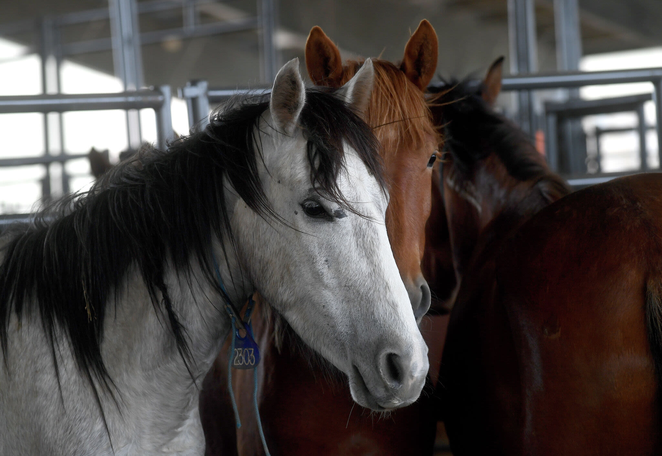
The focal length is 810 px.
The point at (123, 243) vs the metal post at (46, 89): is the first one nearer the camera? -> Yes
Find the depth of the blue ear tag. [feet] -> 4.4
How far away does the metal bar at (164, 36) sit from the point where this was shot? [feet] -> 15.8
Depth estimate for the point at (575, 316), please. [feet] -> 4.4
